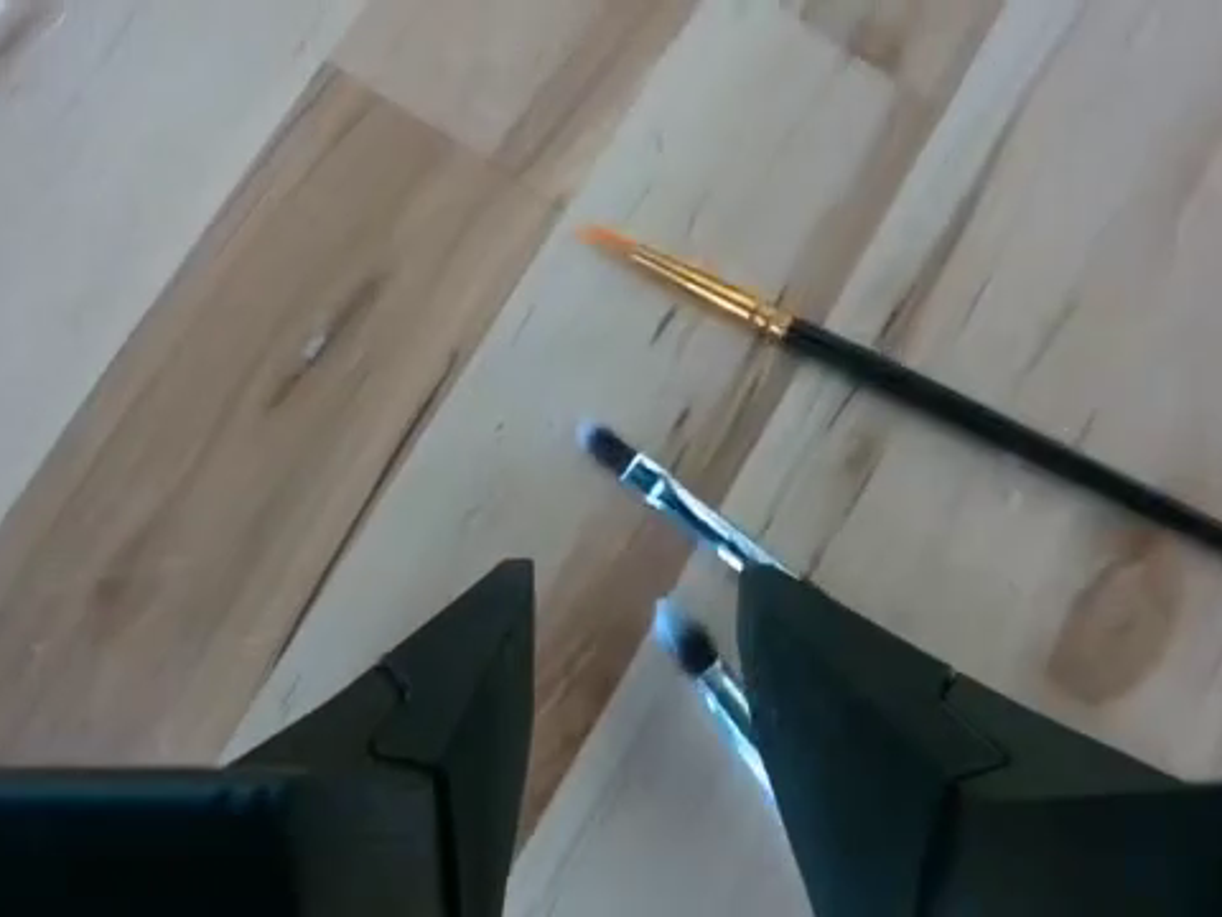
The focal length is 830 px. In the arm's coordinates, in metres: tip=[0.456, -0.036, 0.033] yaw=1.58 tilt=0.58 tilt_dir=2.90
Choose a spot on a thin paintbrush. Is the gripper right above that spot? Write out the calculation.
Thin paintbrush: pixel (805, 340)
Going straight down, the gripper lands at: (614, 611)
Error right in the picture: about 0.029 m
Error up in the picture: about 0.042 m
Picture right, in the arm's axes = (cos(yaw), sin(yaw)) = (cos(1.58), sin(1.58)) = (-0.009, 1.000)
Picture up, in the arm's axes = (-sin(yaw), cos(yaw)) = (-1.000, -0.009)
Move = error right * picture right + error up * picture up = 0.029 * (-0.009, 1.000) + 0.042 * (-1.000, -0.009) = (-0.042, 0.029) m
Goal = tip + move = (0.456, -0.036) + (-0.042, 0.029) = (0.414, -0.007) m
Length of the move = sqrt((-0.042)^2 + 0.029^2) = 0.051 m
Lined up (within 0.02 m)? 0.051 >= 0.02, so no
